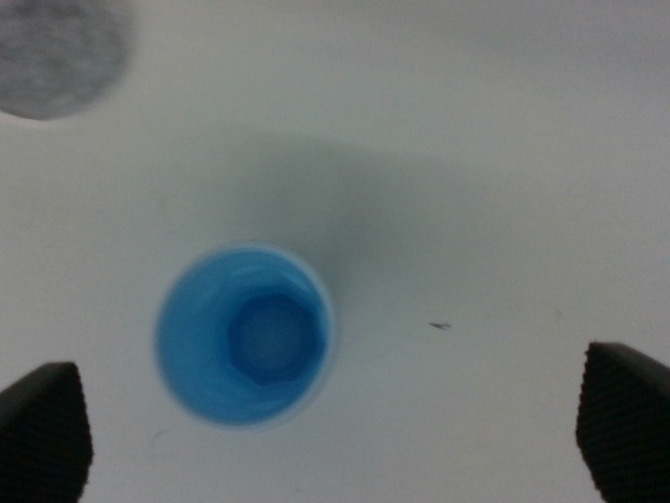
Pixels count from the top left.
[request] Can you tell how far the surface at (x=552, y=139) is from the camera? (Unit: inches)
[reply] 12.8in
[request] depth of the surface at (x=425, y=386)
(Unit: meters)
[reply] 0.304m
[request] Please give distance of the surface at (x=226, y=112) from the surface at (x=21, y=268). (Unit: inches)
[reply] 5.3in
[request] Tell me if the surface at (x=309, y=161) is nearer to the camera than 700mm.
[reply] yep
